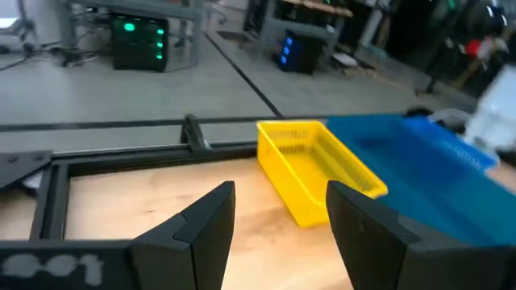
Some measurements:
Question: Is the yellow tray at x=316, y=166 leftward or rightward of the gripper?
Answer: right

Question: Quick check: fingertips to the yellow tray at x=316, y=166, along the approach axis, how far (meters)?
Answer: 0.271 m

